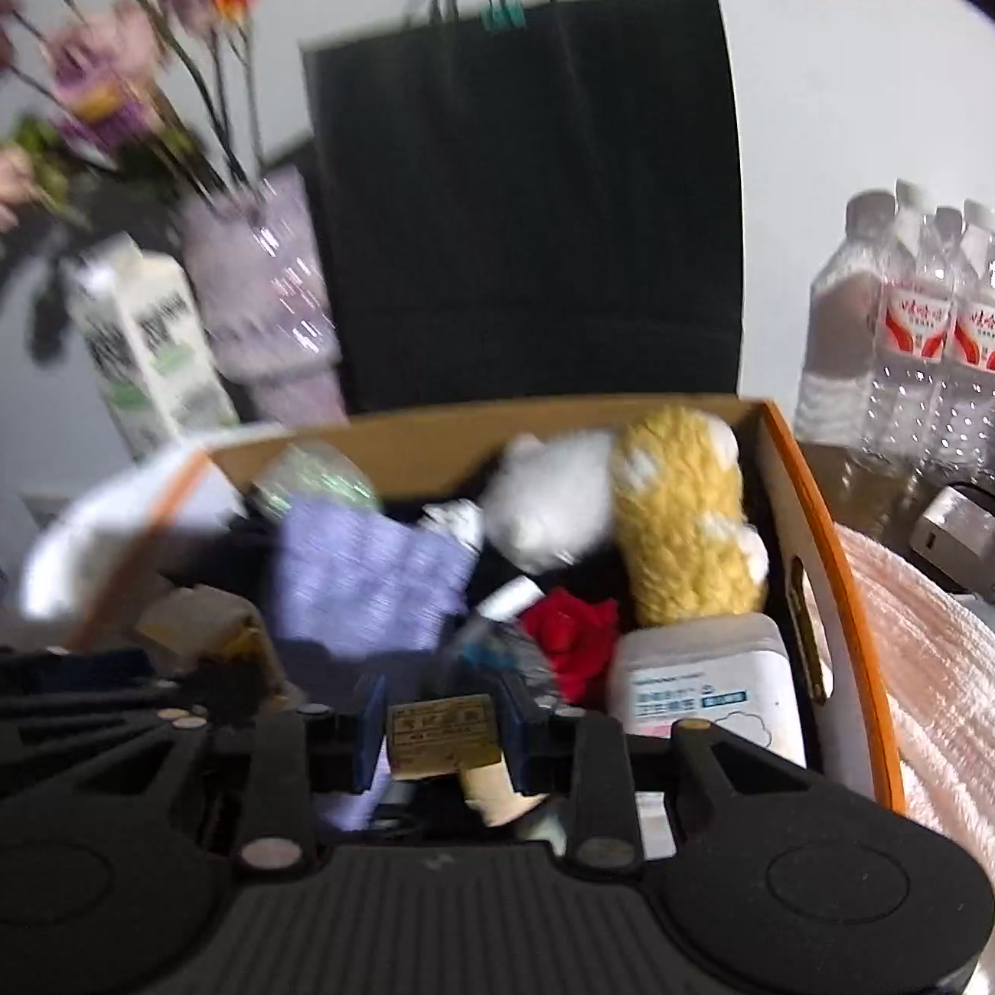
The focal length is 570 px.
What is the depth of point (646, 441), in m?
0.214
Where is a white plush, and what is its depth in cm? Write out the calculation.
Location: (555, 498)
Edges: (548, 440), (548, 570)
Apparent size = 570 - 440 = 130 px
True size ≈ 5.7 cm
Distance = focal length × true size / apparent size = 570 × 5.7 / 130 = 25.0 cm
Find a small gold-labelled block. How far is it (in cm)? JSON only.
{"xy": [442, 733], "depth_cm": 12.6}
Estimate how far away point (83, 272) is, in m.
0.336
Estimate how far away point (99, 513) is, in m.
0.313
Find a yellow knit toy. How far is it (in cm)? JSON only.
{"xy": [677, 513], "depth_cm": 20.0}
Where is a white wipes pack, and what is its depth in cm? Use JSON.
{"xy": [708, 682], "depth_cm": 16.2}
